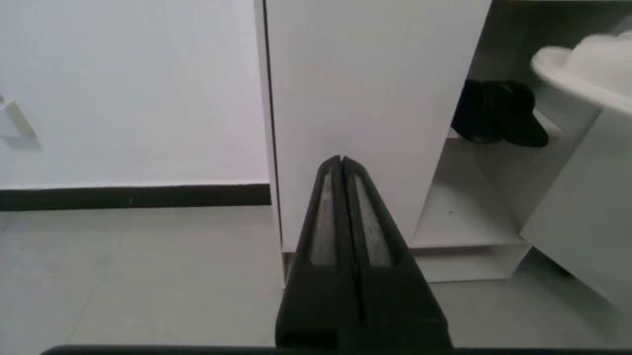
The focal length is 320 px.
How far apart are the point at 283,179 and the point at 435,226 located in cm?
32.2

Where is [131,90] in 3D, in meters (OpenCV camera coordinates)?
(-0.336, -0.169, 0.594)

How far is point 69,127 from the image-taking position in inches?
25.02

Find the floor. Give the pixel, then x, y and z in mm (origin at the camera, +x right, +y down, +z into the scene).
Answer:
(128,266), at (-380, 175, 660)

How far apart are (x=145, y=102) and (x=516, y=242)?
0.73 meters

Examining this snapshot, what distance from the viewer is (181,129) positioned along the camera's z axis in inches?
25.67

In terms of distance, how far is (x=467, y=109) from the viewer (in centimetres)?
50.3

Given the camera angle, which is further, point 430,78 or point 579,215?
point 579,215

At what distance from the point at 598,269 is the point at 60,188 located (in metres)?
1.03

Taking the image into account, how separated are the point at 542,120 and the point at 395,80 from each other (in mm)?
324

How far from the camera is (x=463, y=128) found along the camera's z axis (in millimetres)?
471

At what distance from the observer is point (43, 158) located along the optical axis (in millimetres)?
678

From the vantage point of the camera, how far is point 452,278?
0.64m

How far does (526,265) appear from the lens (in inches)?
26.74

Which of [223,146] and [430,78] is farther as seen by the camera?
[223,146]

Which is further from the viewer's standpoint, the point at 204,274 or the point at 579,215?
the point at 204,274

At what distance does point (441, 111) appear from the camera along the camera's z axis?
382mm

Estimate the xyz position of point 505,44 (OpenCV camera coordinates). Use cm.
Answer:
(34.7, -24.9, 58.2)
